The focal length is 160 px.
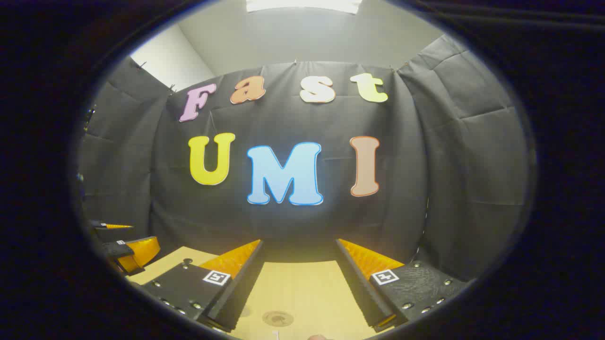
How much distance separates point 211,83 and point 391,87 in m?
1.227

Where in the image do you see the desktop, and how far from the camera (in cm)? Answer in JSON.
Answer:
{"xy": [303, 288], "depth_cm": 46.8}

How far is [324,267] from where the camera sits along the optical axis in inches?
24.71

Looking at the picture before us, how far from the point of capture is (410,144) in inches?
26.36

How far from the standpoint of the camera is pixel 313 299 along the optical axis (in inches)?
15.34

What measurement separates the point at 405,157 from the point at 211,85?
135.7cm

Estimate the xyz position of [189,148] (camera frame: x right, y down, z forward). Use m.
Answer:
(-0.647, -0.248, 0.748)

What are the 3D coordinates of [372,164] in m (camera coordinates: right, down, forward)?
(0.365, -0.116, 0.696)

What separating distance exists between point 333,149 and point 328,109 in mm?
249

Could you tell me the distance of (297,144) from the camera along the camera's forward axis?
71.1 cm

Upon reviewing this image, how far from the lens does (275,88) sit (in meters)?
0.723

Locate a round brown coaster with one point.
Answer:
(278,318)

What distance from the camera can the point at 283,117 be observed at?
715mm

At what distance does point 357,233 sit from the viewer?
718 mm

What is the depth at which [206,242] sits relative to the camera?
0.750m

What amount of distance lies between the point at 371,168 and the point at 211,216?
2.917 ft
